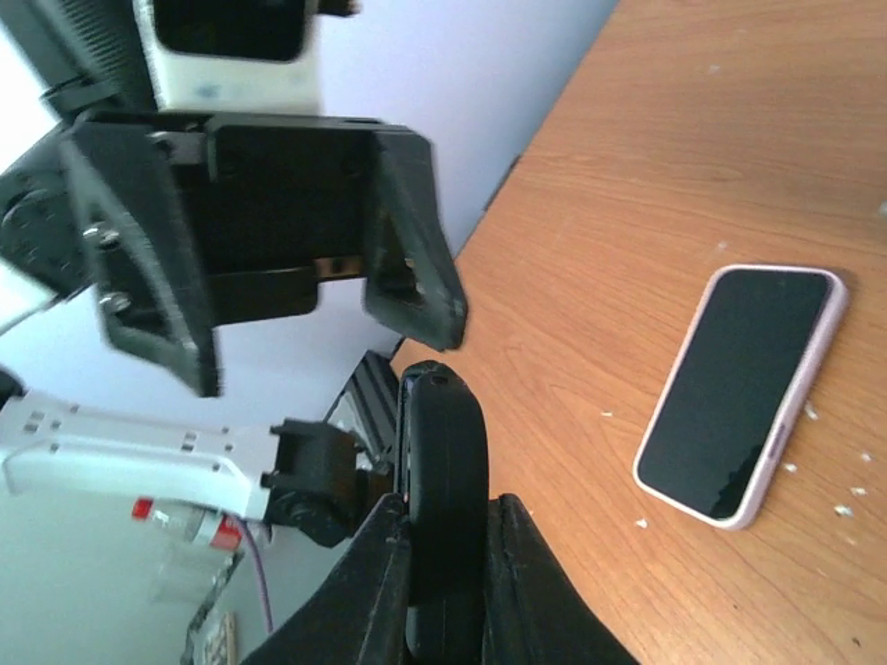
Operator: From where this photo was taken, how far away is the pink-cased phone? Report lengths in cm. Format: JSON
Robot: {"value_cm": 28.1}
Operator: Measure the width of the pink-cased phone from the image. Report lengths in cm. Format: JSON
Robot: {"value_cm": 7.6}
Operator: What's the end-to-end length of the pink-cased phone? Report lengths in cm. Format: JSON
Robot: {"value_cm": 15.2}
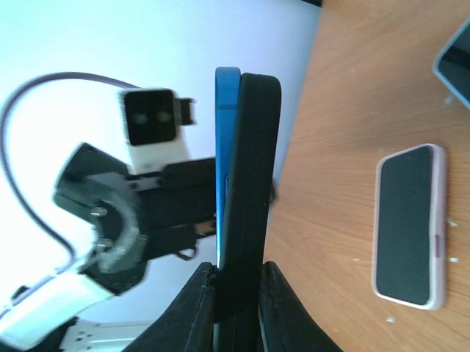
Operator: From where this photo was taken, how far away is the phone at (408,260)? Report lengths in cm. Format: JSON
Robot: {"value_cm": 26.3}
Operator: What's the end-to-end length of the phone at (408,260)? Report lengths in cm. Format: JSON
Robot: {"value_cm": 15.0}
